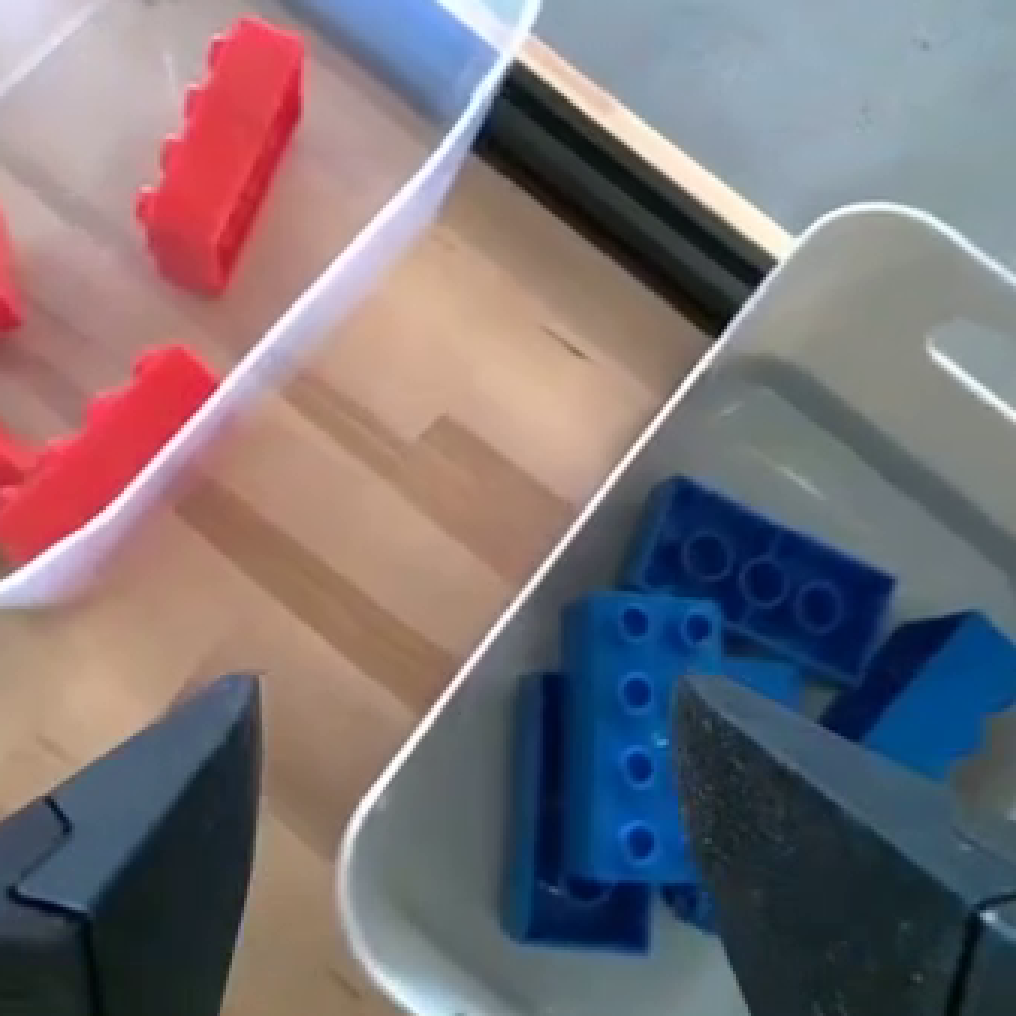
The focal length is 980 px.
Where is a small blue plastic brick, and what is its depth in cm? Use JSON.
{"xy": [803, 598], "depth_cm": 25.3}
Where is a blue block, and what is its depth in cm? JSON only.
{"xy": [951, 664], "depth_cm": 23.9}
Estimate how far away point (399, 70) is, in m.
0.292
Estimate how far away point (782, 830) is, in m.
0.080
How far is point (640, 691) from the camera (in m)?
0.222
